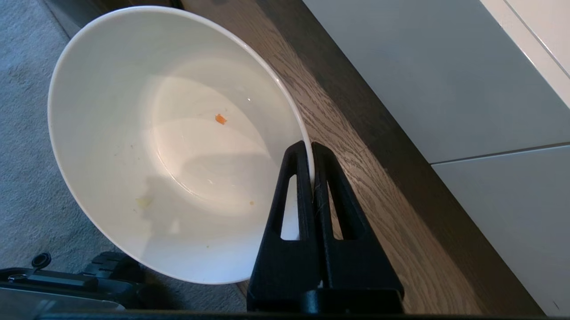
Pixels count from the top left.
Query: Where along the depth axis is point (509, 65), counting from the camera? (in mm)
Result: 291
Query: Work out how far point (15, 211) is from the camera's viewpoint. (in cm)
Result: 63.6
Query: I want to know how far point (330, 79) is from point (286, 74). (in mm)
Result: 107
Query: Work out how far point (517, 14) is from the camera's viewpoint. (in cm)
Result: 27.6
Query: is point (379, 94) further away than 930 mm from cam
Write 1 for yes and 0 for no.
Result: 0
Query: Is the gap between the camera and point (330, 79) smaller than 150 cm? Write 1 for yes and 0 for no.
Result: 1
